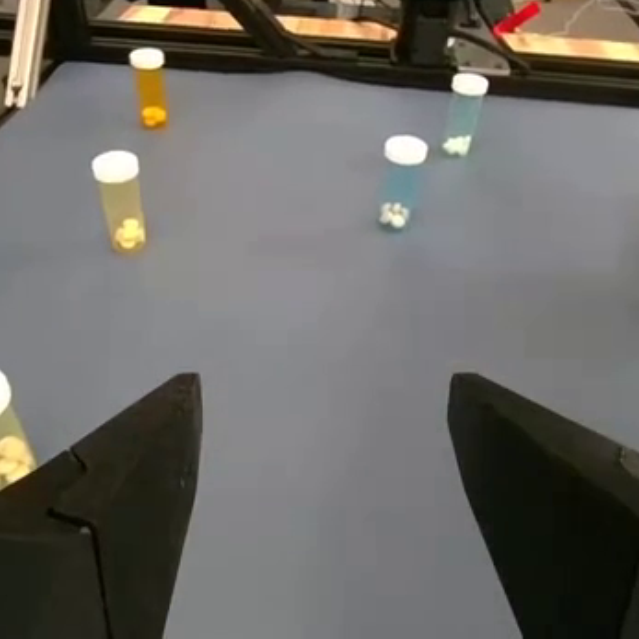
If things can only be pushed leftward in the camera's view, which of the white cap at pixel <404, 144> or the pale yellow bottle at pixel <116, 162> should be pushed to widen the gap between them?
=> the pale yellow bottle
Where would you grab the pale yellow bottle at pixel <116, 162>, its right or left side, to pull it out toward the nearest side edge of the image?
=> left
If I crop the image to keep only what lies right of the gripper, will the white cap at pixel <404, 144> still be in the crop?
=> yes
